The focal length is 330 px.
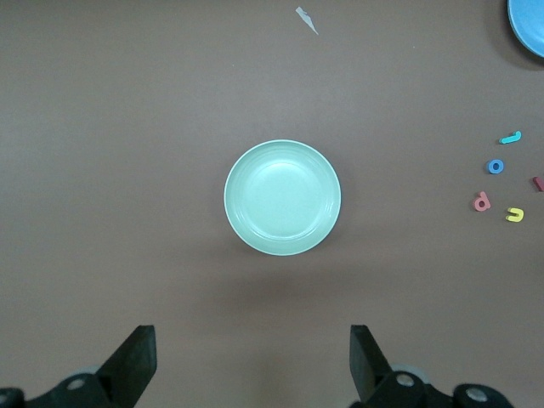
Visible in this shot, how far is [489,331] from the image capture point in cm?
60.5

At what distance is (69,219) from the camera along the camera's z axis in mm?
598

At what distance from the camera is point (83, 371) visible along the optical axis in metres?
0.64

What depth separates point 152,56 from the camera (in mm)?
554

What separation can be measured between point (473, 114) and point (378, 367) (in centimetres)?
57.4

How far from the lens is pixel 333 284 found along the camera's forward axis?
60.1 centimetres

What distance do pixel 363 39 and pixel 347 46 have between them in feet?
0.09

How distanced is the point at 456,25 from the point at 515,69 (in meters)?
0.12

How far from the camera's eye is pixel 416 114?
0.56 meters

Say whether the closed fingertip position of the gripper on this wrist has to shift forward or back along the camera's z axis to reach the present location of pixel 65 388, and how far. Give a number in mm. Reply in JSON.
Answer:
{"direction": "back", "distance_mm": 63}

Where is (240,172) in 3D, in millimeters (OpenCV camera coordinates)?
(-58, -61, 566)

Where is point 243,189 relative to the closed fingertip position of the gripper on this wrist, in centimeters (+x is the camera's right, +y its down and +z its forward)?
(-4.4, -9.3, 41.3)

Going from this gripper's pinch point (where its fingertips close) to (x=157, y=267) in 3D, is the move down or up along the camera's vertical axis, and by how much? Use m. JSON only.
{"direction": "down", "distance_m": 0.048}

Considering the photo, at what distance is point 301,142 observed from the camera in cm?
56.9

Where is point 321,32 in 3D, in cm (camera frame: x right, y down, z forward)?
(7.8, -29.0, 54.2)

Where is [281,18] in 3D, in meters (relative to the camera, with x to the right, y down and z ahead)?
(0.012, -0.313, 0.540)

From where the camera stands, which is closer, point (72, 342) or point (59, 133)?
point (59, 133)

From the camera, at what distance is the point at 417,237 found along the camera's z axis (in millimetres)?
586

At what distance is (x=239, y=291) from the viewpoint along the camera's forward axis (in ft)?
1.99

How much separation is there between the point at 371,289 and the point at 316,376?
20.1cm

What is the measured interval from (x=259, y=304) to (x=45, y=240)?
0.41 m

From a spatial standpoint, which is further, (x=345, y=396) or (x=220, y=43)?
(x=345, y=396)

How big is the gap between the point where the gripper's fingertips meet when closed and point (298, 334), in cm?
48.8

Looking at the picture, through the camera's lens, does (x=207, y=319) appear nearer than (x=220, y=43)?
No

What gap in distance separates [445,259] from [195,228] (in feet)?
1.49
